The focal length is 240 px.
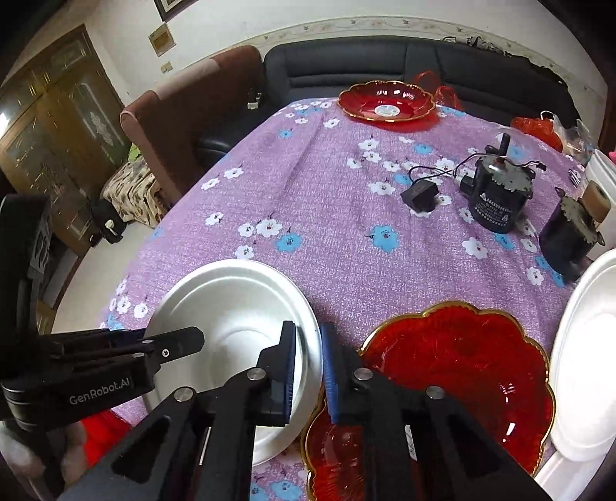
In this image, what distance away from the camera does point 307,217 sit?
224 millimetres

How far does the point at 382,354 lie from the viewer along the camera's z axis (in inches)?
4.84

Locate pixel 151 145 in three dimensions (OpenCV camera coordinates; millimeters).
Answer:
(-712, -563, 826)

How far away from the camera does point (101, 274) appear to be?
1.569m

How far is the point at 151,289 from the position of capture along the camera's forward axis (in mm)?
213

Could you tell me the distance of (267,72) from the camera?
1015 mm

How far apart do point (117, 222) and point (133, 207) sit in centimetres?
50.3

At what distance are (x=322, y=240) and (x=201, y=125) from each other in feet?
4.006

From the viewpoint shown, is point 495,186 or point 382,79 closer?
point 495,186

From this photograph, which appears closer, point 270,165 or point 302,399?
point 302,399

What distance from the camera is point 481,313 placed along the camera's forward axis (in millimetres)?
112

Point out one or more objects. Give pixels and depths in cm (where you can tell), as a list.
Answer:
- purple flowered tablecloth [347,193]: 23.0 cm
- red bowl [387,102]: 32.5 cm
- brown chair [193,116]: 93.8 cm
- black sofa [385,58]

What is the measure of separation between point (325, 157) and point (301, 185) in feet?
0.196

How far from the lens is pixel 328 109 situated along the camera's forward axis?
35.2 cm

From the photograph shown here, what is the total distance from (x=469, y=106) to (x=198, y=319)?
1265 mm

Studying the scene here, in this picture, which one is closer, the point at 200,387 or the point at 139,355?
the point at 139,355

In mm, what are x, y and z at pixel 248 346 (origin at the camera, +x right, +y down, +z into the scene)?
(-40, 58, 163)

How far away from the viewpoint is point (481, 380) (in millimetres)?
106
